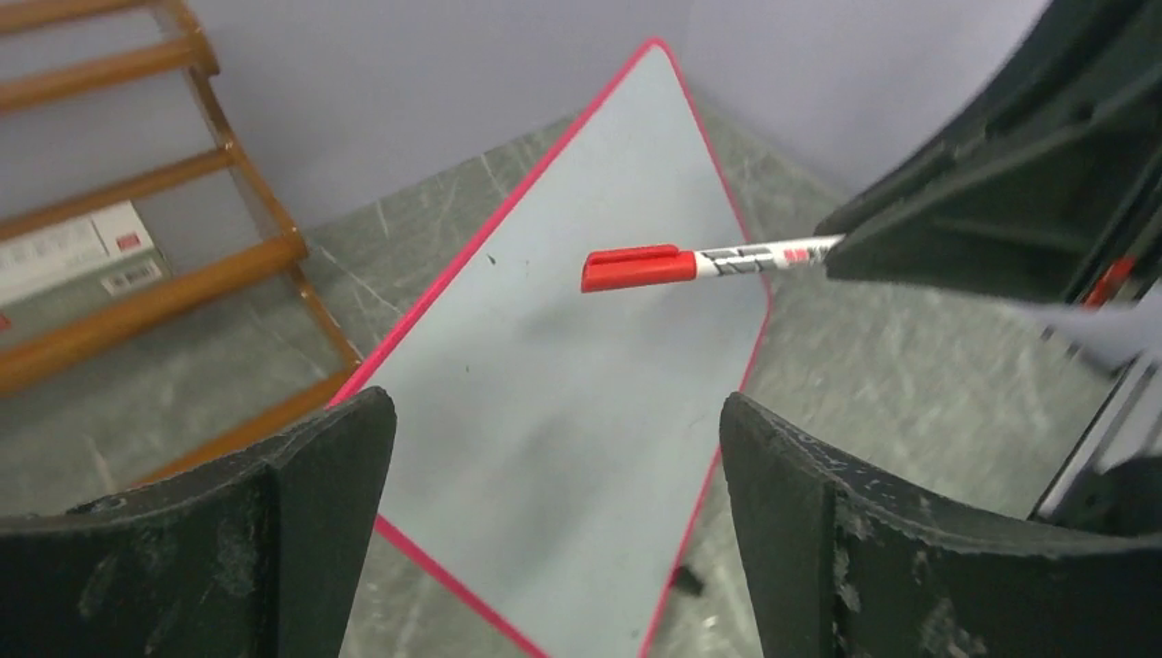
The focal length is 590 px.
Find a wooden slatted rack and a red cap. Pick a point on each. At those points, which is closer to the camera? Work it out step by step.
Wooden slatted rack: at (78, 342), depth: about 38.6 cm
Red cap: at (643, 266), depth: about 21.1 cm
Comparison: 21.1 < 38.6
Closer: red cap
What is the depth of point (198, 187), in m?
0.479
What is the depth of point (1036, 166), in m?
0.186
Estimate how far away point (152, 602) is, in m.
0.066
